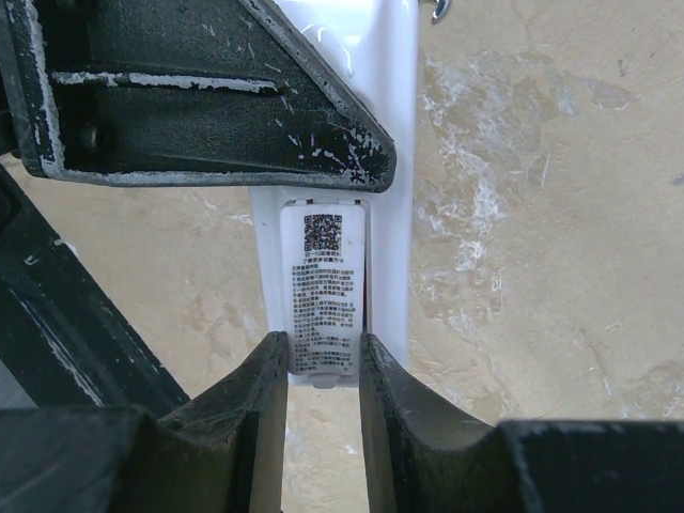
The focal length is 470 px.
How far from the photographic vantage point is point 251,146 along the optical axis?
0.377ft

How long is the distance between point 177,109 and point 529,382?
0.26 meters

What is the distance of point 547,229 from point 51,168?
0.26 metres

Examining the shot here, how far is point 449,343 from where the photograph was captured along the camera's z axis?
29.5 cm

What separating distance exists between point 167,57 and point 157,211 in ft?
0.75

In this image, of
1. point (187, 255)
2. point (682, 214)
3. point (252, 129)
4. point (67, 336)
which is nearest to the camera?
point (252, 129)

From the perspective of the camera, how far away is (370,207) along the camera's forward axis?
135 millimetres

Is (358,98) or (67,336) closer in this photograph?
(358,98)

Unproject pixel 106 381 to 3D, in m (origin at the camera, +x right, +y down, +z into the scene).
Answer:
(-0.176, 0.093, 0.338)

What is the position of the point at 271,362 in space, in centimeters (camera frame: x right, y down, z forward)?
(-1.7, 2.6, 11.1)

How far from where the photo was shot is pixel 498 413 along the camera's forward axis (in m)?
0.29

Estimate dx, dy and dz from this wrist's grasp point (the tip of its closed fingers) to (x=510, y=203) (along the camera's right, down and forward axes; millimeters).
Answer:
(106, -60, 132)

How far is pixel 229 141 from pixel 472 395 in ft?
0.80

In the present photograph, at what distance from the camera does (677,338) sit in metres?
0.27

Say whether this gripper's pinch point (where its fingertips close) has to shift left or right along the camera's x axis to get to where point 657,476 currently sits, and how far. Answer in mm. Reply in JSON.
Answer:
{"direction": "right", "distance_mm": 27}

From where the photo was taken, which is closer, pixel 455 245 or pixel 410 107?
pixel 410 107

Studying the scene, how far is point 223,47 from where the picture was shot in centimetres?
10.4

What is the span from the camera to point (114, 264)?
1.069 feet

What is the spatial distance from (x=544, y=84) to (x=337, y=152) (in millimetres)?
208

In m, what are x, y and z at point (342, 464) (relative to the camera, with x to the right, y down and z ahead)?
(0.000, 0.142, 0.315)

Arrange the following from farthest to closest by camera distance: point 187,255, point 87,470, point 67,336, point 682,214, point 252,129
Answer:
point 67,336, point 187,255, point 682,214, point 252,129, point 87,470

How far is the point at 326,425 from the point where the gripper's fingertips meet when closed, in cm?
18.7

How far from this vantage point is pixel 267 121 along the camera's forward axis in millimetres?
112

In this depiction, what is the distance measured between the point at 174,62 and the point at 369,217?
0.07 metres

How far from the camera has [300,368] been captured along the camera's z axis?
0.484ft

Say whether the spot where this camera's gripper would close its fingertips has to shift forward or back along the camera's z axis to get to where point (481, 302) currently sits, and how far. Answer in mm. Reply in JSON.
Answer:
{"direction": "forward", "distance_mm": 141}
